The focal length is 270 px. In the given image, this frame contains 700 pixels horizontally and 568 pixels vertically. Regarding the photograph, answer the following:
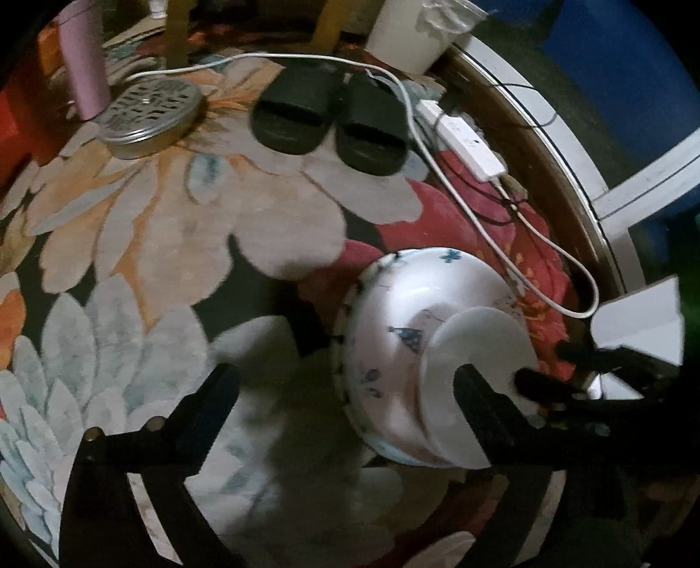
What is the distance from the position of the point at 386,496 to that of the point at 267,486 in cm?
10.6

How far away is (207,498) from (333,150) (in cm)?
37.9

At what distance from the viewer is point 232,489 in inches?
6.19

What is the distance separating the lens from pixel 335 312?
233mm

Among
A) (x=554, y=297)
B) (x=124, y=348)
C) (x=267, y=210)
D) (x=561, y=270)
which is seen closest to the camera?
(x=124, y=348)

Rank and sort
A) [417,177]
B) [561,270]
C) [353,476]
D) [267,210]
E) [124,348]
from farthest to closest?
1. [561,270]
2. [417,177]
3. [267,210]
4. [353,476]
5. [124,348]

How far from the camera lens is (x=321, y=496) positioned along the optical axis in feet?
0.582

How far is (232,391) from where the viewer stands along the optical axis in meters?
0.103

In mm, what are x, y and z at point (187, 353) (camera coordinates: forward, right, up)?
(181, -126, -49)

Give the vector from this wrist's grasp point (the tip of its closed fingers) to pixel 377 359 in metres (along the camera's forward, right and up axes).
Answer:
(0.072, 0.022, -0.018)

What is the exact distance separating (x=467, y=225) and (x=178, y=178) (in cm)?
35.2

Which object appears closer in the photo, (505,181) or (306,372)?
(306,372)

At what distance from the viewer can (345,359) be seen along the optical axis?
179 millimetres

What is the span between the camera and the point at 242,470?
16.6 centimetres

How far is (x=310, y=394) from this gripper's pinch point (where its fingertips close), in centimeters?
9.3

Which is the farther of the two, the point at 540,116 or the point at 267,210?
the point at 540,116

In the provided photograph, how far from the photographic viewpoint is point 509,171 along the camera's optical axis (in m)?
0.457

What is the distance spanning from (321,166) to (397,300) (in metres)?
0.173

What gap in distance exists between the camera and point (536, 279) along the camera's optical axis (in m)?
0.362

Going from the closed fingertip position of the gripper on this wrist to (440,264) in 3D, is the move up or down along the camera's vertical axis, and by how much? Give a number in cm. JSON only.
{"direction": "up", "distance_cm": 5.8}

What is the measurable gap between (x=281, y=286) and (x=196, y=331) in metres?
0.081

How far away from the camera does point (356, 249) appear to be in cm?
26.0

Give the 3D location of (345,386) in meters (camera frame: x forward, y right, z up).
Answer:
(0.177, -0.002, -0.065)

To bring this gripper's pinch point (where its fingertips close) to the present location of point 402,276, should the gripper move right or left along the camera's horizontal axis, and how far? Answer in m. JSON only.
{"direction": "right", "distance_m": 0.044}

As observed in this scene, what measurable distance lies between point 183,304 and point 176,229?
7.2cm

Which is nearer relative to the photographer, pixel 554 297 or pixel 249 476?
pixel 249 476

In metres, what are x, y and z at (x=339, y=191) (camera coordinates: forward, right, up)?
(0.275, -0.010, 0.107)
